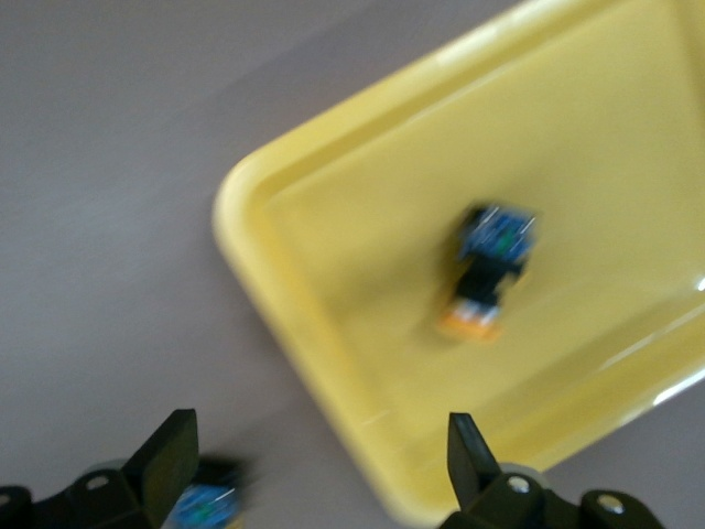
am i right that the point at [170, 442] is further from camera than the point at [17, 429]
no

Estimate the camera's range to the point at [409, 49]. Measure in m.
0.244 m

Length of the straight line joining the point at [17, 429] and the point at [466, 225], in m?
0.301 m

